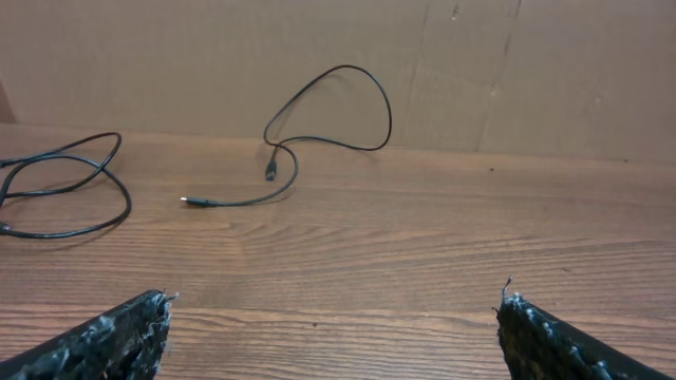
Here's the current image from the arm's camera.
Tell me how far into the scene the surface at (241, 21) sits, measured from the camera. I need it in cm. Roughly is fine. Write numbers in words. Fifty-two centimetres.
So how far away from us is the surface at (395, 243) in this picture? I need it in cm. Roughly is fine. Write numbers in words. Thirty-nine centimetres.
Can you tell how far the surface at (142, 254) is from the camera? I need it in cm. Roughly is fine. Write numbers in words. Thirty-four centimetres.
